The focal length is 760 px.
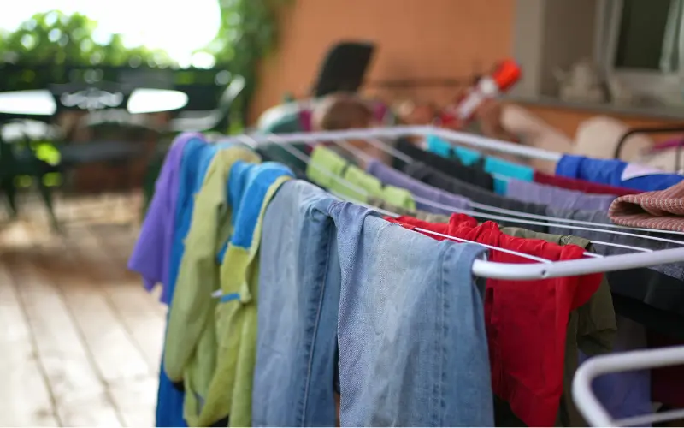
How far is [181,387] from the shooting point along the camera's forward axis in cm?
203

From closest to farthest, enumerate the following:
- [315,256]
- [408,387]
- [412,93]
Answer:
[408,387] < [315,256] < [412,93]

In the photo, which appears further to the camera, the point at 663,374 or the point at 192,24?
the point at 192,24

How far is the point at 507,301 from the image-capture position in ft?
3.75

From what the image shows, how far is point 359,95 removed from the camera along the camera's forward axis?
523 cm

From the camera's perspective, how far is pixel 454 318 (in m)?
1.00

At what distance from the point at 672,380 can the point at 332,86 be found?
13.4 feet

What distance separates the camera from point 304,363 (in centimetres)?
145

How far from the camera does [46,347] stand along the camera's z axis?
130 inches

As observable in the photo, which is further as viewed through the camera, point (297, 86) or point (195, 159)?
point (297, 86)

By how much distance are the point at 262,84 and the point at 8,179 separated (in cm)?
303

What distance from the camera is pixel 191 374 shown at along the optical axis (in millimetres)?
1939

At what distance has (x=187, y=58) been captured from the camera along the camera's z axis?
287 inches

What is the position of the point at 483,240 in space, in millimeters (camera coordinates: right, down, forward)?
(224, 41, 1206)

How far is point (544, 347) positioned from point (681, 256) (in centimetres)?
23

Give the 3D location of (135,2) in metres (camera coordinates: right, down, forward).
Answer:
(-1.92, -1.96, 7.07)

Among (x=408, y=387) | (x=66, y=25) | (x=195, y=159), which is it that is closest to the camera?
(x=408, y=387)

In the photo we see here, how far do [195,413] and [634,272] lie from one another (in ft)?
3.77

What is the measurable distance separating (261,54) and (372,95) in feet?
6.62

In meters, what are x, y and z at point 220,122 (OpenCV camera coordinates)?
(-0.93, -0.69, 5.80)

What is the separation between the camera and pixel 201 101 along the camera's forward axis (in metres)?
5.91

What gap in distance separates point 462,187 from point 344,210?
561 mm

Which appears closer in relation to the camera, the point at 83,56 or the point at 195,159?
the point at 195,159
